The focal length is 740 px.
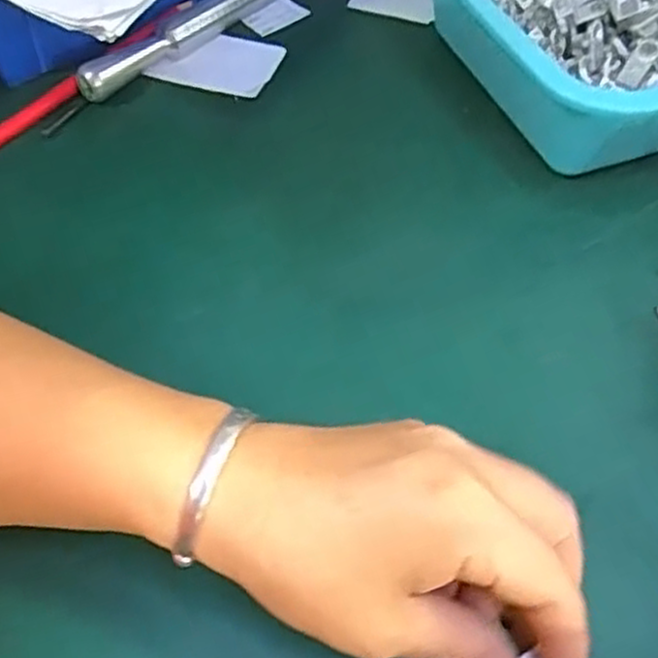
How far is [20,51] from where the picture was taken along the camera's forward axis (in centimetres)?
43.9

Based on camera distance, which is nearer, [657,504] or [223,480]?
[223,480]

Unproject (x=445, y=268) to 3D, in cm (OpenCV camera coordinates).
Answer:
(5.1, -2.9, 35.5)

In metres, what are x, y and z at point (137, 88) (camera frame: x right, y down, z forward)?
(-0.115, -0.144, 0.418)

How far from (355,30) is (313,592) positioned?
36.2 cm

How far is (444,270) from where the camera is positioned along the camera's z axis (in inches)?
13.97

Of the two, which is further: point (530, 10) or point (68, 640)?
point (530, 10)

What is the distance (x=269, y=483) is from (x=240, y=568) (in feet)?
0.088

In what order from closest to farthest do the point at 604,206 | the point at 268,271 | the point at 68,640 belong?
1. the point at 68,640
2. the point at 268,271
3. the point at 604,206

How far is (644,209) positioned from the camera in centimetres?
38.0

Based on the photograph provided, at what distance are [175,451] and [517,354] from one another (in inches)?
6.58

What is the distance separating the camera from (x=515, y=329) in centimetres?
34.1

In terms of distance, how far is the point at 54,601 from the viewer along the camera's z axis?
0.258 m

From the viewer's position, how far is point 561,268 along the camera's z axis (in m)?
0.360

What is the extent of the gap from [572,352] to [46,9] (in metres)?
0.280

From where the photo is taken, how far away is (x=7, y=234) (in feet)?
1.206

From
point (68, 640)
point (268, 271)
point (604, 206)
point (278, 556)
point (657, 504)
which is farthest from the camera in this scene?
point (604, 206)

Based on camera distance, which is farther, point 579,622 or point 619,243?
point 619,243

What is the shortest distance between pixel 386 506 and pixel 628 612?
0.371 ft

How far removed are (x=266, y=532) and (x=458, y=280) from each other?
17.5cm

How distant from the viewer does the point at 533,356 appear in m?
0.335

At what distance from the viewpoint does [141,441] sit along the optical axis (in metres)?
0.230

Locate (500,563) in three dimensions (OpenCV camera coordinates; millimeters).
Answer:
(45, 64, 219)
